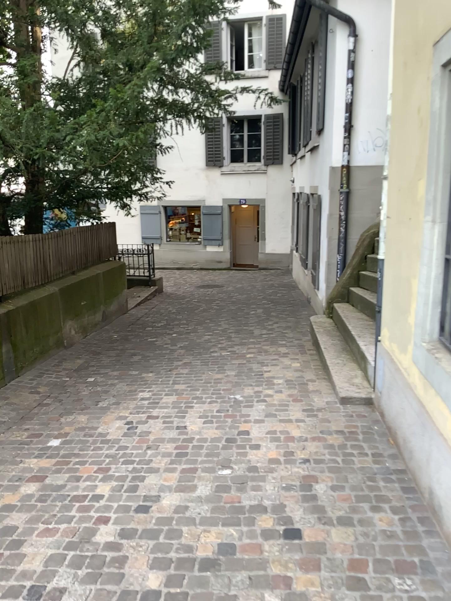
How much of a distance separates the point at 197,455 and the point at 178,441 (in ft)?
0.86

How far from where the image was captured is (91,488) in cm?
291

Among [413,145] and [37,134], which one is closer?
[413,145]

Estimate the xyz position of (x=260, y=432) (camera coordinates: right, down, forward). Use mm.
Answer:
(257, 980, 3553)

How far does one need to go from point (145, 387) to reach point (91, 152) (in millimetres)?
2196

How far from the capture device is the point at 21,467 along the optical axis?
10.5ft

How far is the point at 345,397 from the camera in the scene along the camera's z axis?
406 centimetres

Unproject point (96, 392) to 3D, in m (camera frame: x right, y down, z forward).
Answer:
(-1.16, 0.89, 4.54)

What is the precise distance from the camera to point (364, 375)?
4.47 m

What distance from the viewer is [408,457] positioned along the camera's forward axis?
9.25 ft

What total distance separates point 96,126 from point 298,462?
3.14m

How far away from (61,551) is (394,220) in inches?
105

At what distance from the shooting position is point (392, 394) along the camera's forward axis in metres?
3.27

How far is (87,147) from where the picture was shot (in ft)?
14.5

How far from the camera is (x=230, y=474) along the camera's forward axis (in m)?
2.99

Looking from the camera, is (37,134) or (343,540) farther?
(37,134)

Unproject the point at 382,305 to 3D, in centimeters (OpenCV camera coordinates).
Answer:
(110, 8, 349)

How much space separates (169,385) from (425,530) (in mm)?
2745

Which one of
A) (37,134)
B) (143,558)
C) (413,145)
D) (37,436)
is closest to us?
(143,558)

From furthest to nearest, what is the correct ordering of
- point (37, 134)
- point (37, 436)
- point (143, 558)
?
point (37, 134) → point (37, 436) → point (143, 558)

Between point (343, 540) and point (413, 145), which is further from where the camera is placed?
point (413, 145)

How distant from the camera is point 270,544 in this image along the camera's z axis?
2.32m

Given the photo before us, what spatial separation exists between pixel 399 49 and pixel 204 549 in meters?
3.13
